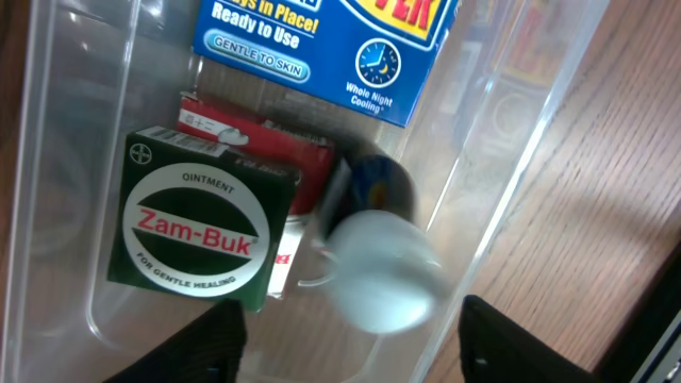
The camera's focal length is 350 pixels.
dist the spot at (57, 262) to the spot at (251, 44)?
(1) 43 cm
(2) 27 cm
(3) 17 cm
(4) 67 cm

(3)

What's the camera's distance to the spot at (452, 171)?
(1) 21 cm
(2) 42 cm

(1)

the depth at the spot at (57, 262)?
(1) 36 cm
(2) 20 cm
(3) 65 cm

(2)

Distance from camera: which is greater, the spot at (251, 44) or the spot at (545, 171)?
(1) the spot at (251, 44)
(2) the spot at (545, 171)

(2)

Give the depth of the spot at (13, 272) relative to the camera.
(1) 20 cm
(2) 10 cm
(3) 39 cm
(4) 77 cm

(1)

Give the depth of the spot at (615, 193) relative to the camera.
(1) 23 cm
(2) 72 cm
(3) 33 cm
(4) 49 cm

(1)

